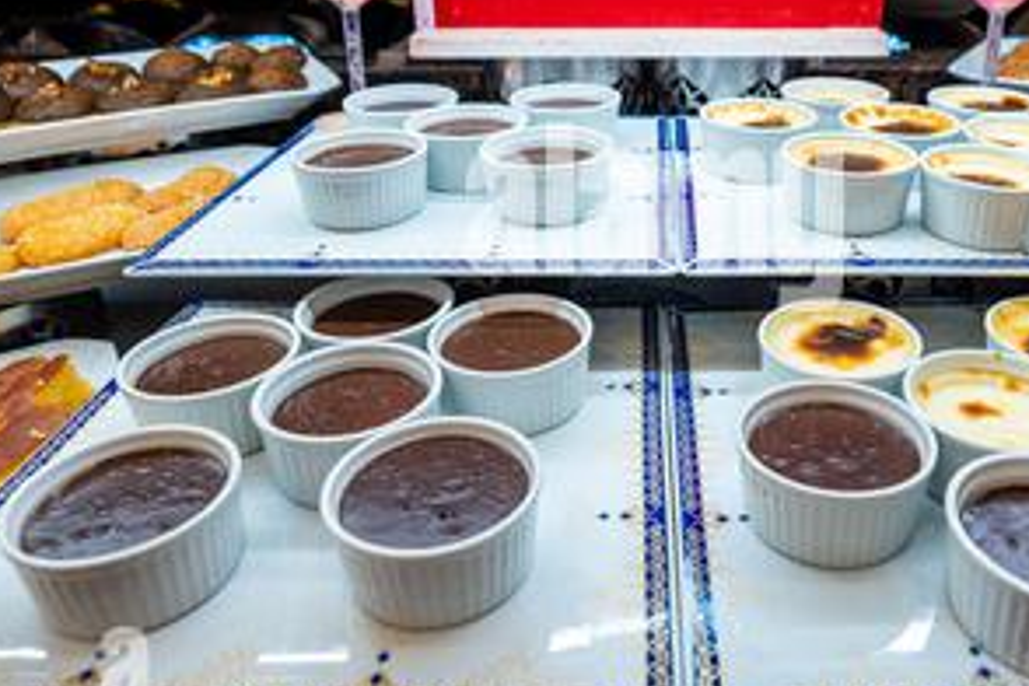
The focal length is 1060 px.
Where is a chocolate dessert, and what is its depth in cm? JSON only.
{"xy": [124, 502], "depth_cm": 45.1}
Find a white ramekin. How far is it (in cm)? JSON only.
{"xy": [141, 565], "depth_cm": 41.2}
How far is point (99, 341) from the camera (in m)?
0.654
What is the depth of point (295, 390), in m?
0.518
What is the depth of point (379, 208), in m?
0.556
